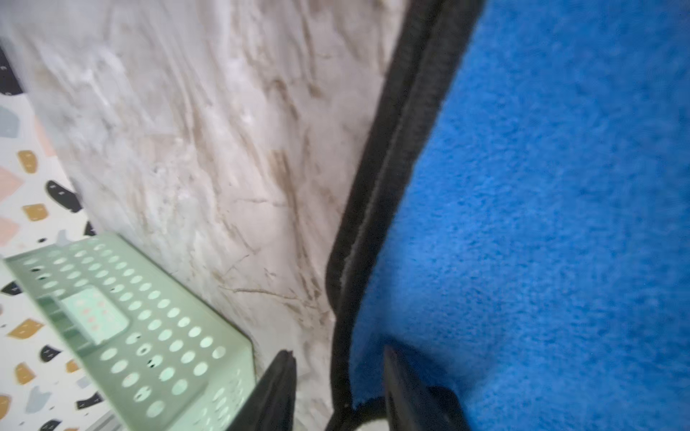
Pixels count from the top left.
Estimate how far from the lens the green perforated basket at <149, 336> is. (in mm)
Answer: 188 mm
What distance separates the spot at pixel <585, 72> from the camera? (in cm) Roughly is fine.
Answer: 5 cm
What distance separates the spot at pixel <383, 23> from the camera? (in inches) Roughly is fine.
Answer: 3 in
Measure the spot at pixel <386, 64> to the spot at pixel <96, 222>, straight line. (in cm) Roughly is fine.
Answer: 40 cm
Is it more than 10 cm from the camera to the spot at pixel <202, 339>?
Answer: yes
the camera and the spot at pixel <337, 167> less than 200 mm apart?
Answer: yes
